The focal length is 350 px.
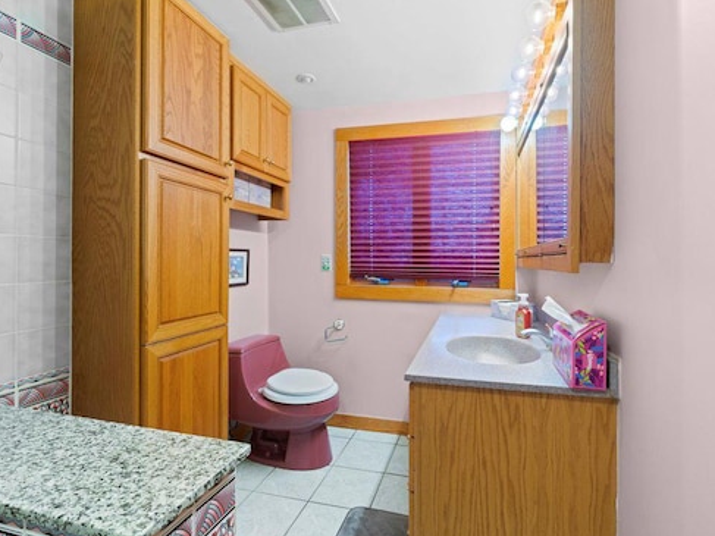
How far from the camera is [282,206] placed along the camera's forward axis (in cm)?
260

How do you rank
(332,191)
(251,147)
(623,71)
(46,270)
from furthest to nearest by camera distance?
1. (332,191)
2. (251,147)
3. (46,270)
4. (623,71)

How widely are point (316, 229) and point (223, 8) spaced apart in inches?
52.4

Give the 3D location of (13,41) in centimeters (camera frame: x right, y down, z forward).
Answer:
(-113, -75, 133)

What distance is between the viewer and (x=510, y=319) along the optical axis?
2.03m

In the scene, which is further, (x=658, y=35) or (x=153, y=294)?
(x=153, y=294)

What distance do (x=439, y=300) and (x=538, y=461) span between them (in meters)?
1.44

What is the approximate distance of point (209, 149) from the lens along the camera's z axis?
170 centimetres

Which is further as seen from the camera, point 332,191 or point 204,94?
point 332,191

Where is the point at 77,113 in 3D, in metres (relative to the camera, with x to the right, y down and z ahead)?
(-1.04, -0.58, 1.47)

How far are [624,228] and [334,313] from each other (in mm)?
1974

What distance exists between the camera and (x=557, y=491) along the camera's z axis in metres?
0.93

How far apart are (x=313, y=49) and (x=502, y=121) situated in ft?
3.66

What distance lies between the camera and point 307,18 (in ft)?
5.55

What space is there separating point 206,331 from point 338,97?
1.71m

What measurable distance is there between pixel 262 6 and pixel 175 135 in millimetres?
692

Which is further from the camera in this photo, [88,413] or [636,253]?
[88,413]

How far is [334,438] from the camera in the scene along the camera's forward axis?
2.38 m

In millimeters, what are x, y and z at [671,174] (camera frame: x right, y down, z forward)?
(655, -195, 678)

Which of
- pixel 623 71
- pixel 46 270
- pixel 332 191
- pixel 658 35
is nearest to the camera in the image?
pixel 658 35

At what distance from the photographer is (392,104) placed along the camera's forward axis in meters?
2.48

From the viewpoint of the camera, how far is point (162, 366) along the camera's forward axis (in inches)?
57.9

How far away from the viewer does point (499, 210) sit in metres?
2.23
